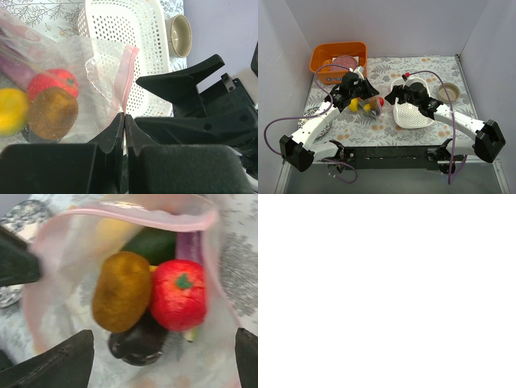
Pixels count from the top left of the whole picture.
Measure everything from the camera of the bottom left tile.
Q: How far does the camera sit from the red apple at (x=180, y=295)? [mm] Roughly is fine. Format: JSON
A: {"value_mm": 235}
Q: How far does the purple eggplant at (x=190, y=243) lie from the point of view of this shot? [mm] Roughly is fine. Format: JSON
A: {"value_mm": 310}
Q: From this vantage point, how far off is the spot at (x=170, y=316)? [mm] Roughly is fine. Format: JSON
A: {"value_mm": 243}
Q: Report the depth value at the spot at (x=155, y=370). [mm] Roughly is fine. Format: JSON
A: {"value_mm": 360}
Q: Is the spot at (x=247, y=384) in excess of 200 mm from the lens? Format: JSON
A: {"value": false}
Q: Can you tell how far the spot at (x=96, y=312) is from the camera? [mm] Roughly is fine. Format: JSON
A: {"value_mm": 240}
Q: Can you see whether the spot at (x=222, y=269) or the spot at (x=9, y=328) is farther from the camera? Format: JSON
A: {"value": "spot at (x=9, y=328)"}
